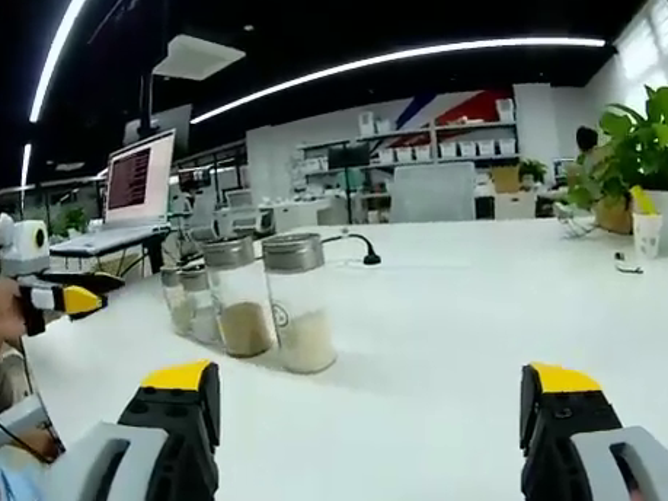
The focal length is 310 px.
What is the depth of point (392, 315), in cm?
37.7
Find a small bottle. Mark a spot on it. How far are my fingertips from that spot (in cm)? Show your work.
Where the fingertips would meet: pixel (398, 355), depth ≈ 12.8 cm
Small bottle: pixel (293, 258), depth ≈ 25.0 cm
Ahead = object depth - fingertip depth = 25.0 - 12.8 = 12.2 cm
Right of the fingertips ≈ -7.8 cm
Down from the fingertips ≈ -3.1 cm
Straight-line distance = √(ahead² + right² + down²) = √(12.2² + (-7.8)² + (-3.1)²) = 14.8 cm
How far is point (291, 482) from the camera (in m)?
0.131
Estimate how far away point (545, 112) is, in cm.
431.9
